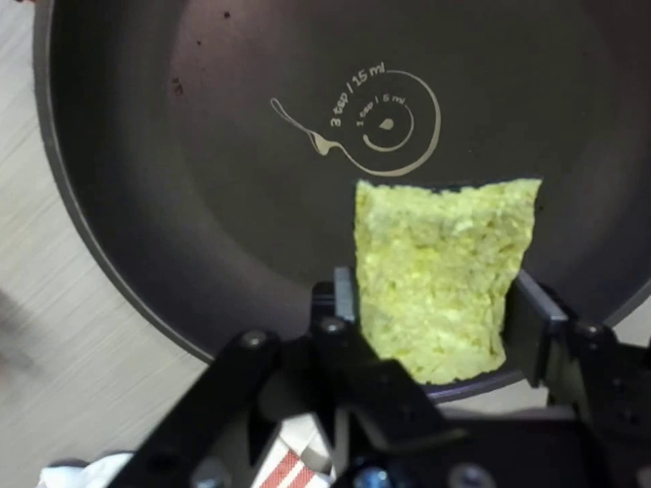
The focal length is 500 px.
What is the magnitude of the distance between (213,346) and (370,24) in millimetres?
189

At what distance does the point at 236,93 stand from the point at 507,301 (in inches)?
7.03

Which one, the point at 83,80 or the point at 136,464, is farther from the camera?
the point at 83,80

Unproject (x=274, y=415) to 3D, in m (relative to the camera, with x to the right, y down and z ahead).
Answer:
(-0.012, 0.041, 0.118)

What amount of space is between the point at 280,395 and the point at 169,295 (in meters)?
0.176

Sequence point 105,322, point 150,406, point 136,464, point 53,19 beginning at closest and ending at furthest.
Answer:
point 136,464
point 53,19
point 105,322
point 150,406

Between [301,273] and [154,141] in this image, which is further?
[301,273]

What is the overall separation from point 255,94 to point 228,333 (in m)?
0.135

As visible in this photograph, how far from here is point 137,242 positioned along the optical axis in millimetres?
269

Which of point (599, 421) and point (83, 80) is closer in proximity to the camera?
point (599, 421)

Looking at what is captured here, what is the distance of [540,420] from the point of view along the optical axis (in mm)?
97

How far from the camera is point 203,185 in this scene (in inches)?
11.26

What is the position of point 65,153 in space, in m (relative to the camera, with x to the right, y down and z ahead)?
(-0.116, -0.040, 0.223)

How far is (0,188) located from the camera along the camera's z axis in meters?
0.289

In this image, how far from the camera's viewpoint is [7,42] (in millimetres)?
256

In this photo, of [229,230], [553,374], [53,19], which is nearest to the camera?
[553,374]

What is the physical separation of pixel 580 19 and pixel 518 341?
18.5 centimetres

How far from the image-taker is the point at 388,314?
14.9 cm

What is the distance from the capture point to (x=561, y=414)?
0.101 m

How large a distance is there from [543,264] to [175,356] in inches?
9.84

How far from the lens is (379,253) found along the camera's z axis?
144mm

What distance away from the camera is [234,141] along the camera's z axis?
27.5 centimetres

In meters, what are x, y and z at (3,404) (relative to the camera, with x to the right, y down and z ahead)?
(-0.234, 0.117, 0.365)
